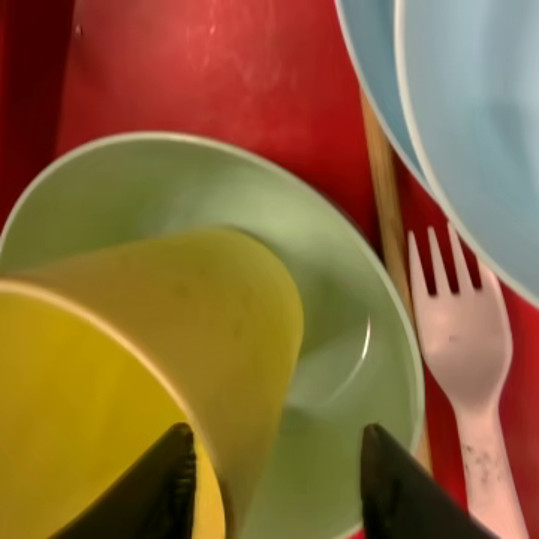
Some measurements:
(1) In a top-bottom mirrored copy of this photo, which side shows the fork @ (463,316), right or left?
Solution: Right.
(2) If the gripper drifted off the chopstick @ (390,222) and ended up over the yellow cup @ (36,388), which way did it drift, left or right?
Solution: Left.
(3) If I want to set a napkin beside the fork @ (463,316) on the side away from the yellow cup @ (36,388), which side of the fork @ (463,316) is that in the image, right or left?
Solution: Right.
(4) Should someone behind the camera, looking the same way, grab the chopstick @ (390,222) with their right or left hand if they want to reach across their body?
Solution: Left.
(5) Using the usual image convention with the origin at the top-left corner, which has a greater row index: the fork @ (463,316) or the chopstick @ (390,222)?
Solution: The fork.
